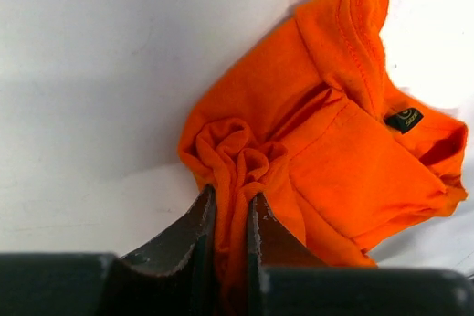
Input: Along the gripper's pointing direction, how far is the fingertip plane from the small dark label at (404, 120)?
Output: 59mm
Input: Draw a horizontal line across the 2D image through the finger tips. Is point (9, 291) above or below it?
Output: below
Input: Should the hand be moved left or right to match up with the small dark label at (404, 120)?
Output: right
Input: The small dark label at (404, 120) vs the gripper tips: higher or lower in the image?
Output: higher
